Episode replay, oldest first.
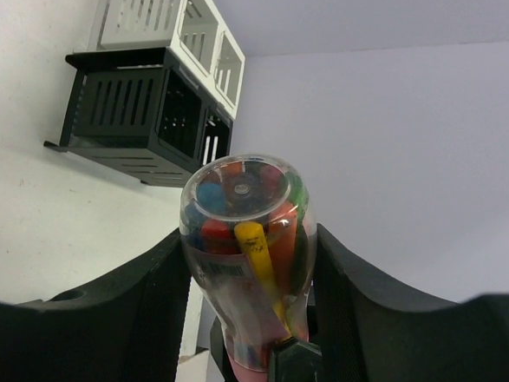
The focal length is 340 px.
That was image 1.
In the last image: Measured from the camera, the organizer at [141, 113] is 34 centimeters away.
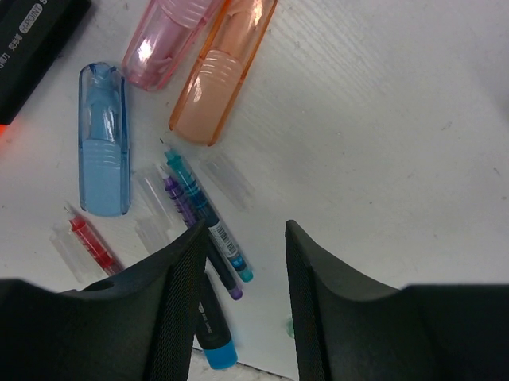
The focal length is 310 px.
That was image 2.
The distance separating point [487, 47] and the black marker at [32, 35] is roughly 23 centimeters.
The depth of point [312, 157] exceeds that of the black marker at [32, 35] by 6 centimeters.
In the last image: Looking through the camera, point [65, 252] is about 20 centimeters away.
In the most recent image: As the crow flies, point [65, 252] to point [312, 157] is 17 centimeters.
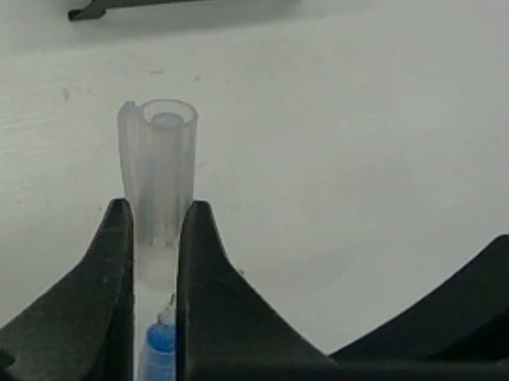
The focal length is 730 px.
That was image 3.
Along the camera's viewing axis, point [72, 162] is 41 centimeters out.
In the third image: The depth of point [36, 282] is 39 centimeters.
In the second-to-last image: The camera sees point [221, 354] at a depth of 26 centimeters.
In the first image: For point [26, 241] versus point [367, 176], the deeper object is point [367, 176].
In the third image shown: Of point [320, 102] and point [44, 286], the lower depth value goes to point [44, 286].
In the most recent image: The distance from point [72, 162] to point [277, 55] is 17 centimeters.
